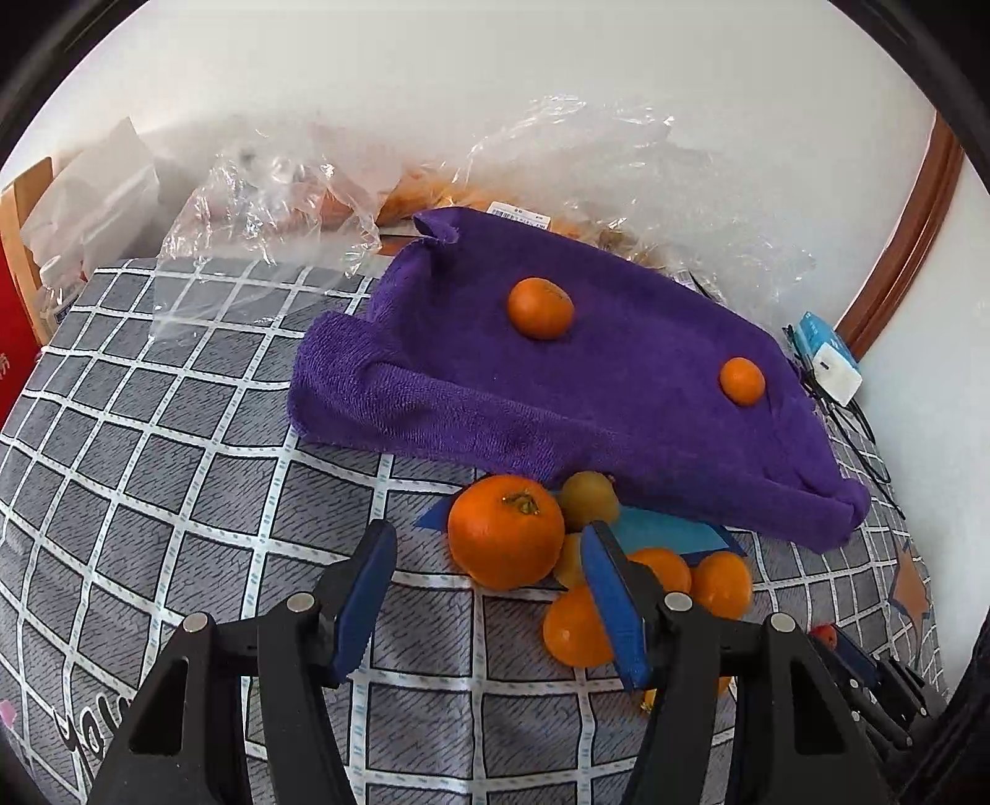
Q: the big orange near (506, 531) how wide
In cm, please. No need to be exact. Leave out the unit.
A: 4
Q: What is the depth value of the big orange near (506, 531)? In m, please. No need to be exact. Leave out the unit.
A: 0.12
